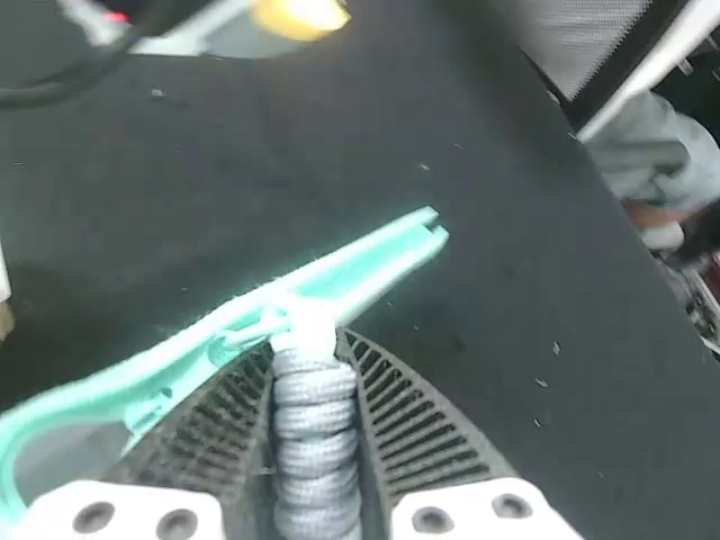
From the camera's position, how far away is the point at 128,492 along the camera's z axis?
75 millimetres

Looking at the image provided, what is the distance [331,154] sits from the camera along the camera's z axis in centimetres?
38.8

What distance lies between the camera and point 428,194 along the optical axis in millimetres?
409

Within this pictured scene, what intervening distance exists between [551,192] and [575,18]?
24.6cm

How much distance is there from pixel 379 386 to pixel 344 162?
302 millimetres

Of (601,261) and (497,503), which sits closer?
(497,503)

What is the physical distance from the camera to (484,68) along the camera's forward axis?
1.583 ft

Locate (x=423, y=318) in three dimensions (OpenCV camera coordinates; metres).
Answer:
(0.050, 0.040, 0.369)

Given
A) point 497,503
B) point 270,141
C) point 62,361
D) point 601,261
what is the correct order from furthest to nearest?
point 601,261
point 270,141
point 62,361
point 497,503

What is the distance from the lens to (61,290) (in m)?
0.291

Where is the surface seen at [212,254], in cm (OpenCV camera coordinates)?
(-9.2, -0.6, 32.9)

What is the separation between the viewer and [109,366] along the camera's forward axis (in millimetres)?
287

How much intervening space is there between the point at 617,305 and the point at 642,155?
443mm

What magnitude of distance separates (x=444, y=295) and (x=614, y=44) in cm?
36.3

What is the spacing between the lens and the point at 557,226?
0.447 metres

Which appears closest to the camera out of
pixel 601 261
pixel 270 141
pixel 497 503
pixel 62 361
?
pixel 497 503

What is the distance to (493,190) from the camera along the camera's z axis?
0.434 meters

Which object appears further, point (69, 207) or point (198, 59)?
point (198, 59)

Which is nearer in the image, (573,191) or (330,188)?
(330,188)

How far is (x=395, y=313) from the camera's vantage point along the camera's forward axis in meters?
0.362

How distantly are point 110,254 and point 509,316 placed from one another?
11.18 inches

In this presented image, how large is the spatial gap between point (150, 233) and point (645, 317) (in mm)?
407

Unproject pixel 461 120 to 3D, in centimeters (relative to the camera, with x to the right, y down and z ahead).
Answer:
(9.5, -12.5, 44.9)
